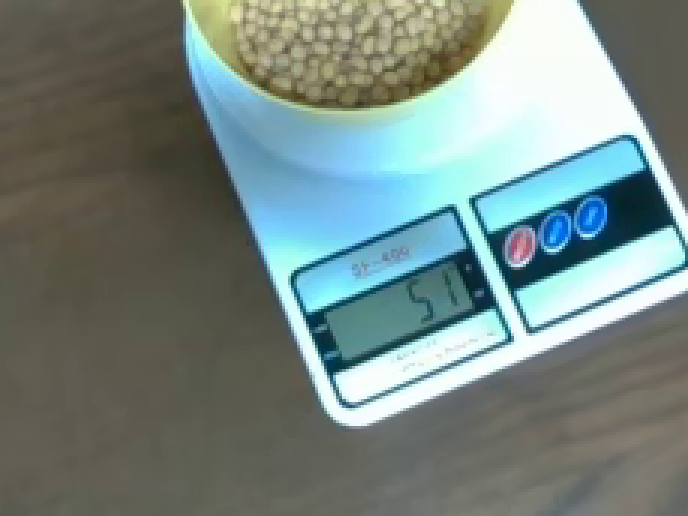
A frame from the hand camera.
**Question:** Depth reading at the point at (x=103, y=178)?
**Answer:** 40.3 cm.

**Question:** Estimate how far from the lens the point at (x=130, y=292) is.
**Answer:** It's 38.9 cm away.

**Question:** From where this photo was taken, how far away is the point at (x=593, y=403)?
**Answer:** The camera is 36.6 cm from the point at (x=593, y=403).

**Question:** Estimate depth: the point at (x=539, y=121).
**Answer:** Roughly 37.2 cm.

